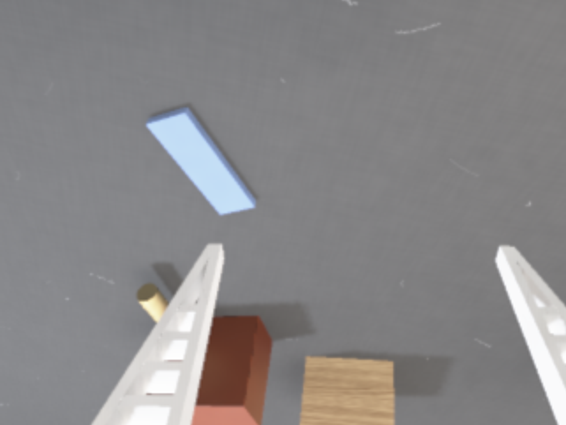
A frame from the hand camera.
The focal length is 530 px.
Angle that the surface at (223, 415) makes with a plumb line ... 89 degrees
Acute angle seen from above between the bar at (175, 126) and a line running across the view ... 65 degrees
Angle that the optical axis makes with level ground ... 39 degrees
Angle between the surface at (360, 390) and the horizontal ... 90 degrees
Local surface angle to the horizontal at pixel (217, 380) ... 90 degrees
